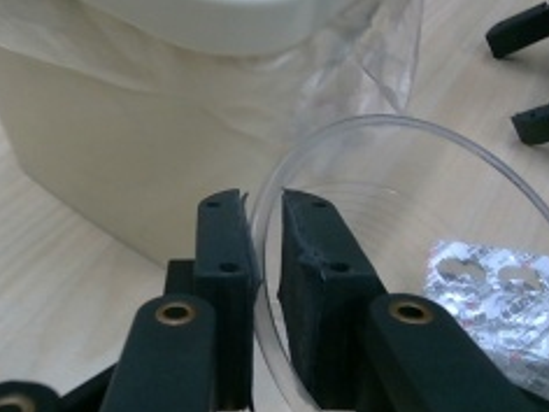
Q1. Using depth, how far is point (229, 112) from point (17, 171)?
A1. Approximately 16.4 cm.

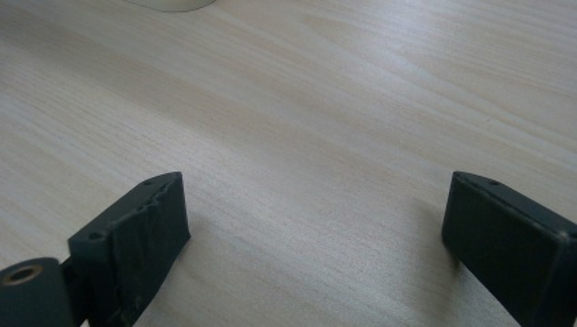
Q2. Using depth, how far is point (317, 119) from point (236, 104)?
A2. Approximately 3.6 cm.

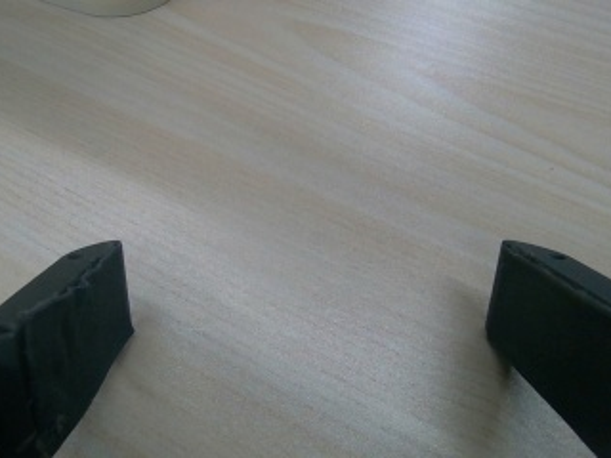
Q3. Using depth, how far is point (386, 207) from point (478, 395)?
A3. Approximately 5.3 cm.

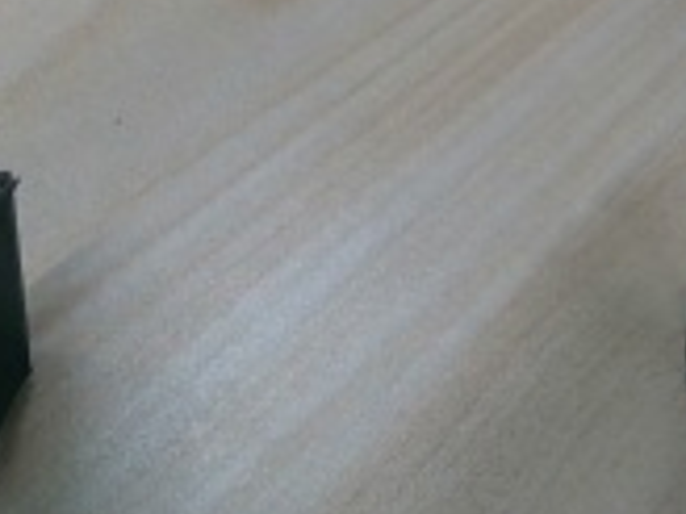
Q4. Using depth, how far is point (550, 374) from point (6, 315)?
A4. Approximately 6.1 cm.

